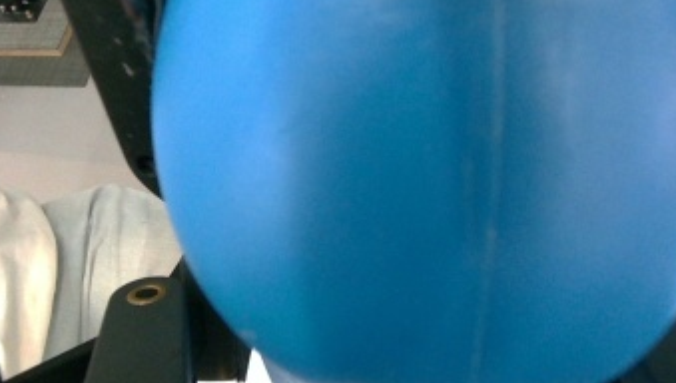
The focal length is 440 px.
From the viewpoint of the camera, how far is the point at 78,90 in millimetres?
1187

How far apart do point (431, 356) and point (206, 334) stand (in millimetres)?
44

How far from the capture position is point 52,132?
3.689 feet

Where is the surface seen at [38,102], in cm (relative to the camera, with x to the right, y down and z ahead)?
(-82.9, -24.6, 117.1)

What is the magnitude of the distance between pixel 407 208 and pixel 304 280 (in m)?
0.016

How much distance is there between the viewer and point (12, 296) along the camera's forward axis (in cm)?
36.6

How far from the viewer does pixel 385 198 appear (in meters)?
0.050

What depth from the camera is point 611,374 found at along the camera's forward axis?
0.209 ft

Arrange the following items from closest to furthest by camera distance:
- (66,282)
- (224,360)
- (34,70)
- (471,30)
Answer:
(471,30), (224,360), (66,282), (34,70)

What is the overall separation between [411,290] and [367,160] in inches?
0.69

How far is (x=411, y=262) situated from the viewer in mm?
52

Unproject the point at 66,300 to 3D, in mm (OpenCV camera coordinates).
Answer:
(-264, 106, 412)

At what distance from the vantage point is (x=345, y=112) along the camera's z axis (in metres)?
0.047

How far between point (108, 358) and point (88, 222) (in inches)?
18.06

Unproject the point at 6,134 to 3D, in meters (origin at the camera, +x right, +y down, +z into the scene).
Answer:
(-0.886, -0.152, 1.127)

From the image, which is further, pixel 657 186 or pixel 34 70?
pixel 34 70

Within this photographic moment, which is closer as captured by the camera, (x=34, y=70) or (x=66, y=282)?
(x=66, y=282)

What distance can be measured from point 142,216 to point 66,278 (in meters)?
0.095

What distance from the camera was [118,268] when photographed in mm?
436

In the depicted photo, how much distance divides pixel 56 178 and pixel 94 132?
0.492 feet

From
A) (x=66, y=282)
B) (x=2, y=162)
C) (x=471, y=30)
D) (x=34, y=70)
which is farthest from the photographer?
(x=34, y=70)

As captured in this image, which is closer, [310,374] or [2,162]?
[310,374]

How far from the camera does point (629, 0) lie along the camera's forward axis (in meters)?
0.046
